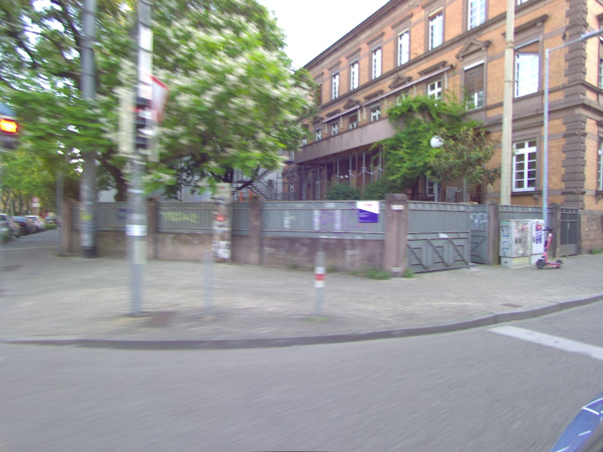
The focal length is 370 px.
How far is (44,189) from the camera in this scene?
1569 cm

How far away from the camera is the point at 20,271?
9325mm

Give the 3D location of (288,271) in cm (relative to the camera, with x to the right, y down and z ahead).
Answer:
(-32, 108, 934)

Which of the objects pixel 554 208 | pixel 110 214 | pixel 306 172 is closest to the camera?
pixel 110 214

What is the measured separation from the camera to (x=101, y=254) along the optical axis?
12.2 meters

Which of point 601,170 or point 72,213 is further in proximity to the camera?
point 601,170

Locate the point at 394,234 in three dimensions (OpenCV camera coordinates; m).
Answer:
(2.21, 0.19, 8.99)

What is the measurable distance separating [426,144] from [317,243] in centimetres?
1084

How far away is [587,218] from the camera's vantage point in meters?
15.4

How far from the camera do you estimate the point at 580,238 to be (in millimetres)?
15220

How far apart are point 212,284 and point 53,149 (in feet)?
20.6

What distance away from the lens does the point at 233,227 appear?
10.7 meters

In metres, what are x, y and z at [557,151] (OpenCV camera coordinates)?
(11.00, -3.07, 16.29)

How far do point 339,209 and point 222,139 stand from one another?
3625 millimetres

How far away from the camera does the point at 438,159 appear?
582 inches

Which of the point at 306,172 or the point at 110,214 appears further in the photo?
the point at 306,172

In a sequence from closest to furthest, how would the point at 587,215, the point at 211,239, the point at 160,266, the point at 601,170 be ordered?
the point at 160,266, the point at 211,239, the point at 587,215, the point at 601,170

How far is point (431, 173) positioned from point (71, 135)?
551 inches

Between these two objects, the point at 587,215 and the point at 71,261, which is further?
the point at 587,215

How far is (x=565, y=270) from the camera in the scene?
1084 centimetres

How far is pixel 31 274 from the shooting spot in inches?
347

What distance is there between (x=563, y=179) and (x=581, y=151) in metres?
1.24

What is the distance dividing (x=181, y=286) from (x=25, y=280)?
364cm
